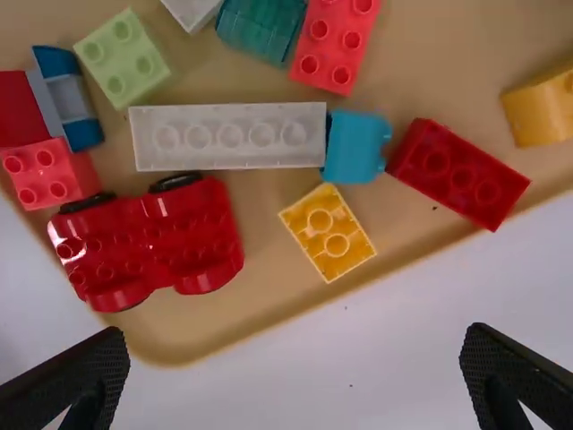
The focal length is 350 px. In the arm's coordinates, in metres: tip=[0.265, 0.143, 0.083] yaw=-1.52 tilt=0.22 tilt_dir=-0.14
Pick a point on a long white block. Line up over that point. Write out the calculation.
Long white block: pixel (230, 136)
Where the gripper would land: (287, 230)
Error right in the picture ≈ -0.028 m
Error up in the picture ≈ 0.054 m
Picture right, in the arm's axes = (cos(yaw), sin(yaw)) = (cos(-1.52), sin(-1.52)) = (0.051, -0.999)
Picture up, in the arm's axes = (-sin(yaw), cos(yaw)) = (0.999, 0.051)
Move = error right × picture right + error up × picture up = -0.028 × (0.051, -0.999) + 0.054 × (0.999, 0.051) = (0.053, 0.031) m
Target = tip + move = (0.265, 0.143) + (0.053, 0.031) = (0.318, 0.174) m
Distance to move = √(0.053² + 0.031²) = 0.061 m
Already lined up (within 0.02 m)? 0.061 ≥ 0.02, so no
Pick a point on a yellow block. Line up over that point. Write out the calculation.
Yellow block: pixel (328, 233)
Where the gripper would land: (287, 230)
Error right in the picture ≈ 0.021 m
Error up in the picture ≈ 0.003 m
Picture right, in the arm's axes = (cos(yaw), sin(yaw)) = (cos(-1.52), sin(-1.52)) = (0.051, -0.999)
Picture up, in the arm's axes = (-sin(yaw), cos(yaw)) = (0.999, 0.051)
Move = error right × picture right + error up × picture up = 0.021 × (0.051, -0.999) + 0.003 × (0.999, 0.051) = (0.004, -0.021) m
Target = tip + move = (0.265, 0.143) + (0.004, -0.021) = (0.269, 0.122) m
Distance to move = √(0.004² + (-0.021)²) = 0.021 m
Already lined up (within 0.02 m)? 0.021 ≥ 0.02, so no
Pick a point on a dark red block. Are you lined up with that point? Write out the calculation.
Dark red block: pixel (457, 173)
Where the gripper would land: (287, 230)
Error right in the picture ≈ 0.087 m
Error up in the picture ≈ 0.035 m
Picture right, in the arm's axes = (cos(yaw), sin(yaw)) = (cos(-1.52), sin(-1.52)) = (0.051, -0.999)
Picture up, in the arm's axes = (-sin(yaw), cos(yaw)) = (0.999, 0.051)
Move = error right × picture right + error up × picture up = 0.087 × (0.051, -0.999) + 0.035 × (0.999, 0.051) = (0.039, -0.085) m
Target = tip + move = (0.265, 0.143) + (0.039, -0.085) = (0.304, 0.058) m
Distance to move = √(0.039² + (-0.085)²) = 0.094 m
Lined up (within 0.02 m)? 0.094 ≥ 0.02, so no
